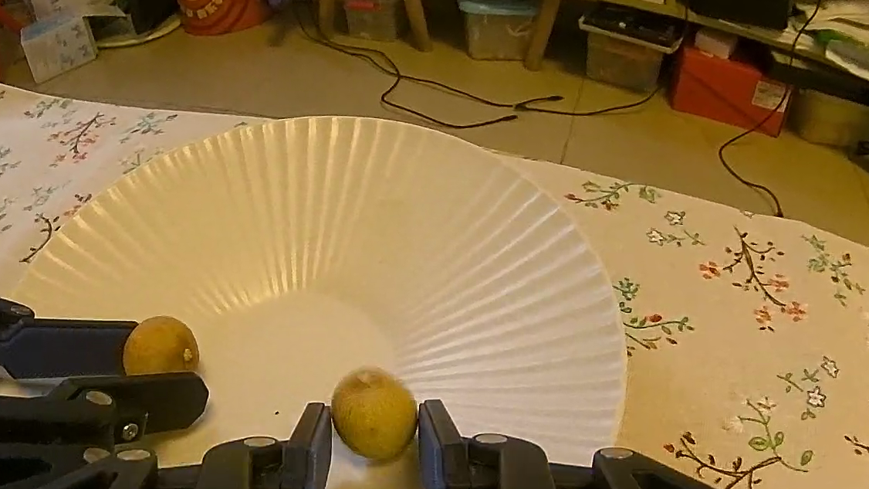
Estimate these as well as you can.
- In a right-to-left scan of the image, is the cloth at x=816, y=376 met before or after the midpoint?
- Before.
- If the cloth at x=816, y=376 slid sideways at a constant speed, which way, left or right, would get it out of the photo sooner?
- Right.
